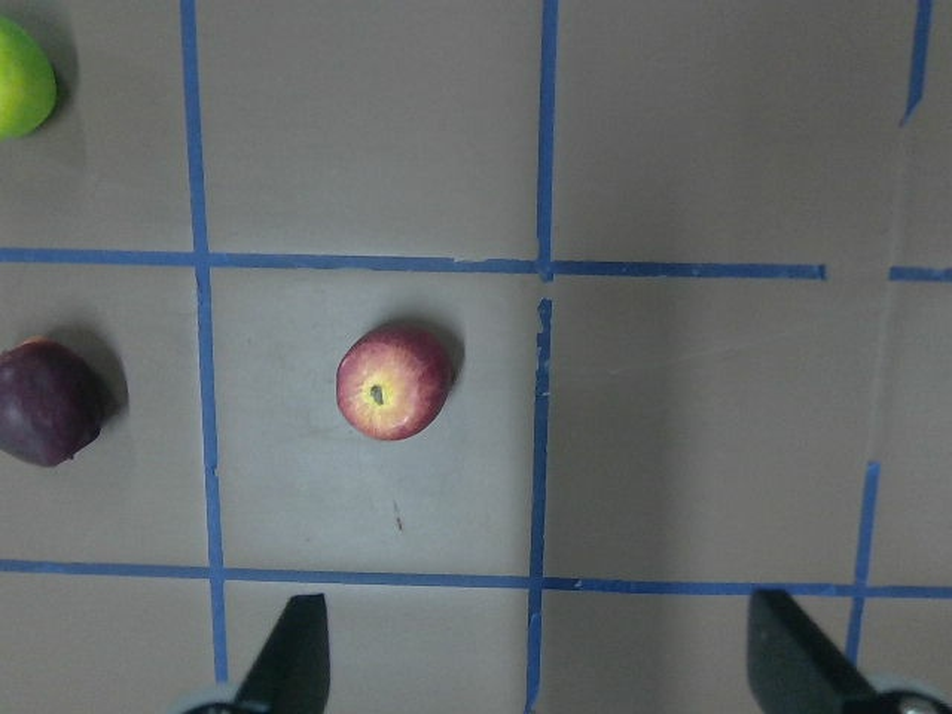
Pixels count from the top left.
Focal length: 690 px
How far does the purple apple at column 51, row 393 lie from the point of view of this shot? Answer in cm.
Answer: 44.6 centimetres
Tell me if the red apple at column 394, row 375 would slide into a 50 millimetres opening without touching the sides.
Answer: nope
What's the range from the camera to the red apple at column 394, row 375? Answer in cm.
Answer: 42.9 centimetres
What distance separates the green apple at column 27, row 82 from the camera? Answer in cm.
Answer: 41.5 centimetres
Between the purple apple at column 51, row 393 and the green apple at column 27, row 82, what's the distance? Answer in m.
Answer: 0.192 metres
